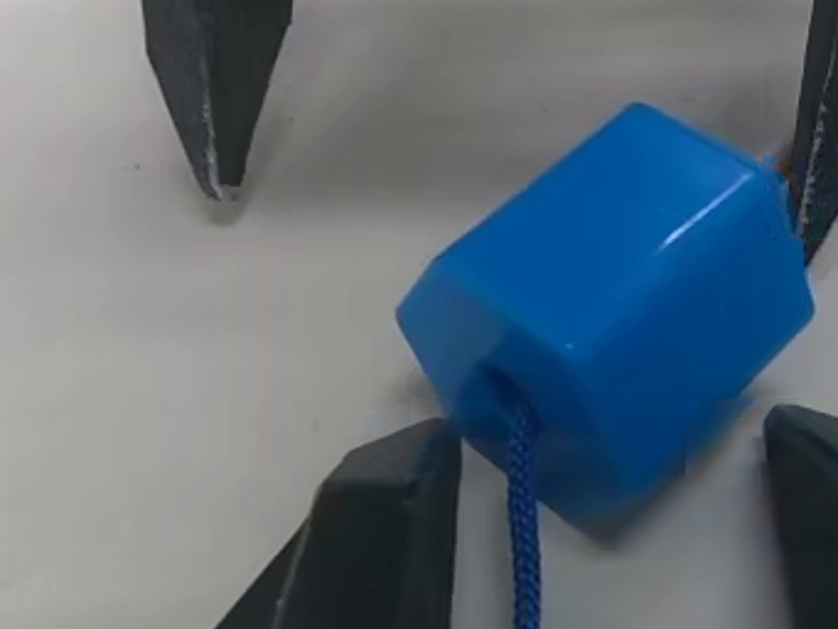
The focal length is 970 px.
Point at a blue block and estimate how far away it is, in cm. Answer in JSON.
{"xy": [622, 296], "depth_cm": 8.1}
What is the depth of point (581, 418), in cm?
8.2
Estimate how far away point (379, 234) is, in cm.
12.3
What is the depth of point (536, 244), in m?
0.09
